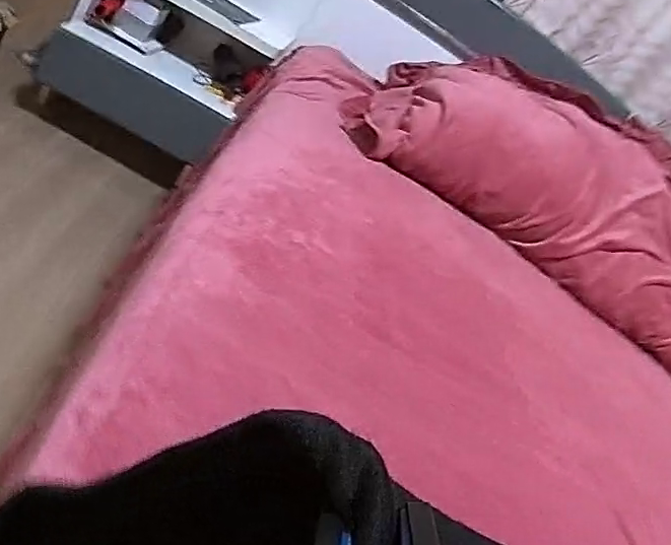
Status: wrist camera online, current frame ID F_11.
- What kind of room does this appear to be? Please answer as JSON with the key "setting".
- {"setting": "bedroom"}
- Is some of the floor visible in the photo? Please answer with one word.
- Yes
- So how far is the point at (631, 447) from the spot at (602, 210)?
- Around 0.566 m.
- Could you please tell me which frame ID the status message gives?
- Frame ID F_11
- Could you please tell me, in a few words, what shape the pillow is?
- Roughly rectangular, with ruffled edges
